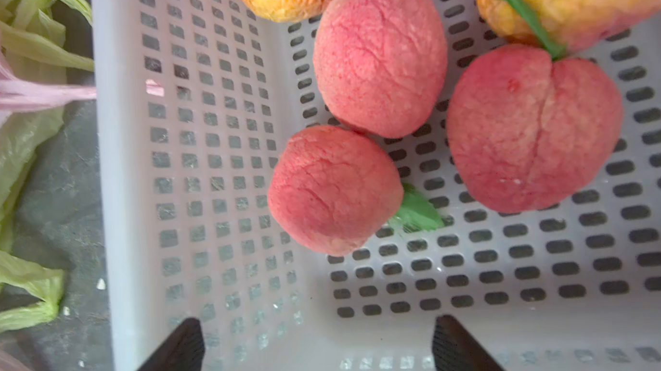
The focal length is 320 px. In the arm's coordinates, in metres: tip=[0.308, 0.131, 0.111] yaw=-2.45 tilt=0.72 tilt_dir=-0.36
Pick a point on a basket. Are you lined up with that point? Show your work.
Basket: pixel (117, 170)
Spot straight below the gripper: (384, 274)
Offset right in the image ≈ -0.082 m
Offset up in the image ≈ 0.048 m
Image right, in the arm's axes = (cos(yaw), sin(yaw)) = (cos(-2.45), sin(-2.45)) = (-0.770, -0.638)
Image up, in the arm's axes = (-sin(yaw), cos(yaw)) = (0.638, -0.770)
Move = offset right * image right + offset up * image up = -0.082 * (-0.770, -0.638) + 0.048 * (0.638, -0.770) = (0.094, 0.015) m
Target = tip + move = (0.308, 0.131) + (0.094, 0.015) = (0.402, 0.146) m
Length of the move = sqrt(0.094^2 + 0.015^2) = 0.095 m
Lined up (within 0.02 m)? 0.095 >= 0.02, so no
